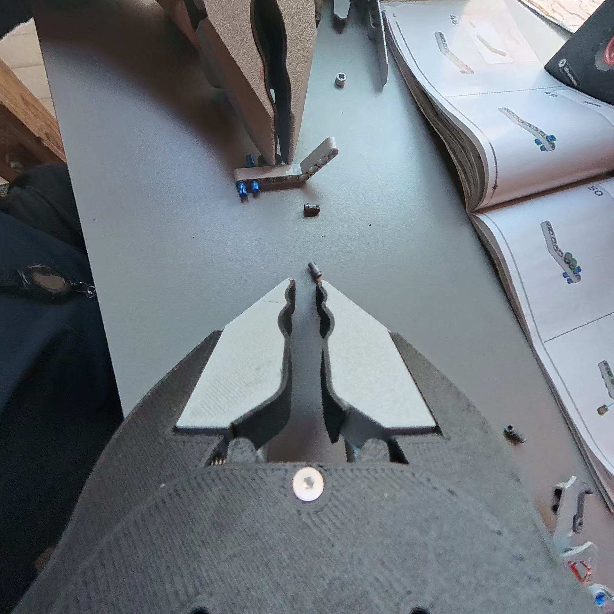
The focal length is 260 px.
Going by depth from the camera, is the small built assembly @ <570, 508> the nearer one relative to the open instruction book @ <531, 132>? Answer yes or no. yes
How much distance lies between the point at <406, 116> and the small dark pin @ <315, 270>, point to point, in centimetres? Just about 14.3 centimetres.
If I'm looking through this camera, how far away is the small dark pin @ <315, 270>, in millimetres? About 154 millimetres.
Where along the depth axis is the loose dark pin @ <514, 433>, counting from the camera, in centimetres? The loose dark pin @ <514, 433> sits about 14.8 centimetres away.
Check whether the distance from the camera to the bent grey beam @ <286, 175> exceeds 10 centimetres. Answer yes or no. yes
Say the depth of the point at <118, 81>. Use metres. 0.168 metres from the camera.
